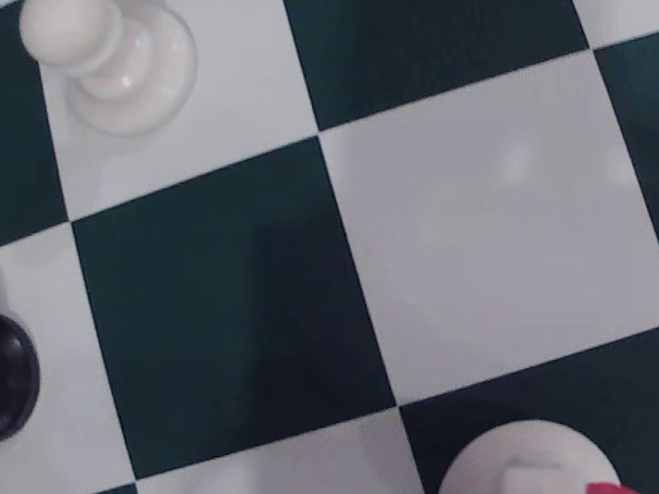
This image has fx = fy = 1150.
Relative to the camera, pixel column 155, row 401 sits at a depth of 5.7 inches.
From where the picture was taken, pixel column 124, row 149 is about 5.9 inches away.
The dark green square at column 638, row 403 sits 5.2 inches from the camera.
